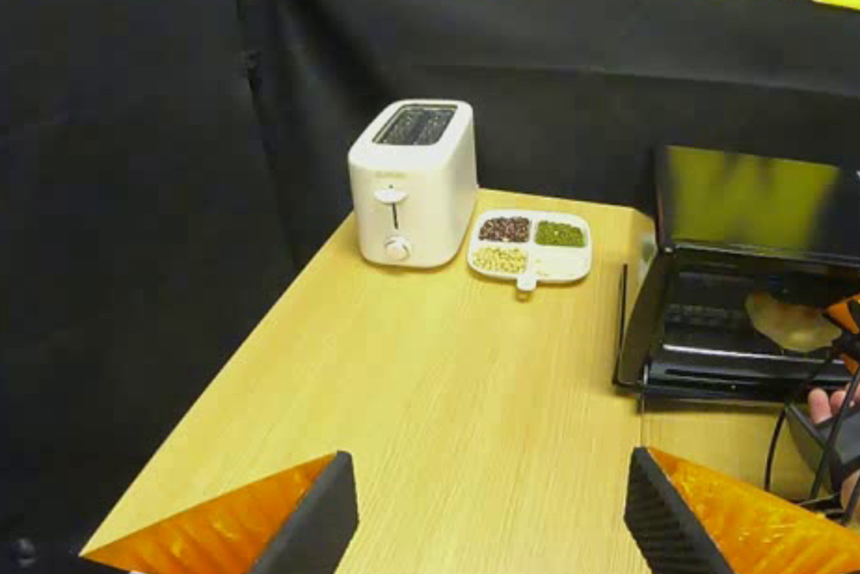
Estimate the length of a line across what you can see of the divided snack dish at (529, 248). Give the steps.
Real span ≈ 14.4 cm
Opposite edges: (468, 251), (591, 251)
Span in pixels = 591 − 468 = 123 px
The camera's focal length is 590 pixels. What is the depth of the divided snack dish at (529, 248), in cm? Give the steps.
Depth = focal length × real span ÷ span in pixels = 590 × 14.4 ÷ 123 = 69.1 cm
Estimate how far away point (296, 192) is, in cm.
95.4
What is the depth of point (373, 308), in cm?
60.1
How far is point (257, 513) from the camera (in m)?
0.106
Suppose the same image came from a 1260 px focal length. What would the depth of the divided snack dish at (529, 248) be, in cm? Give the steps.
Depth = focal length × real span ÷ span in pixels = 1260 × 14.4 ÷ 123 = 147.5 cm
